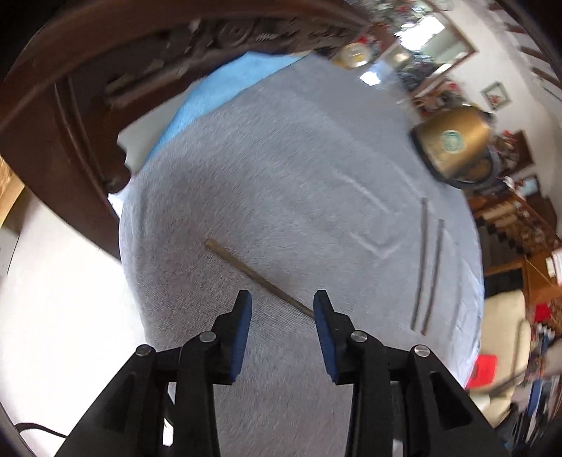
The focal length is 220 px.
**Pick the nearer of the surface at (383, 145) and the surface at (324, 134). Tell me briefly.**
The nearer one is the surface at (324, 134).

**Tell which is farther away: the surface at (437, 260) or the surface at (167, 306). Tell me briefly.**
That would be the surface at (437, 260).

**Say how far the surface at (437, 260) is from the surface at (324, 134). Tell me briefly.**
That's roughly 0.265 metres.

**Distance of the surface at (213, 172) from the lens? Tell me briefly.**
Its depth is about 0.153 metres.

